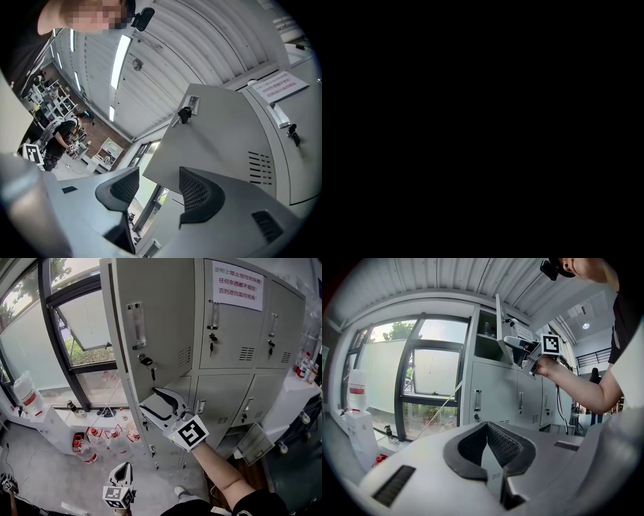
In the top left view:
Question: Estimate the real-world distance between the spot at pixel (196, 182) and the spot at pixel (141, 147). Give it in centimeters.
Answer: 369 cm

Question: Please tell me the depth of the spot at pixel (108, 118) as seen from the camera. Give it in centimeters.
Answer: 360 cm

Question: Give me the range from the camera to the spot at pixel (141, 147). Give it in centimeters.
Answer: 355 cm

Question: Let me know the depth of the spot at pixel (196, 182). Give it in centimeters.
Answer: 6 cm

Question: Who is nearer to the camera, the spot at pixel (160, 193) or the spot at pixel (100, 79)?
Answer: The spot at pixel (160, 193)

Question: Given the spot at pixel (111, 133) and the spot at pixel (186, 67), return the one closer to the camera.
Answer: The spot at pixel (186, 67)

Question: How far would I have to move to get from the spot at pixel (108, 118) to the spot at pixel (160, 193) in a straight line, in centimeters?
Answer: 409 cm

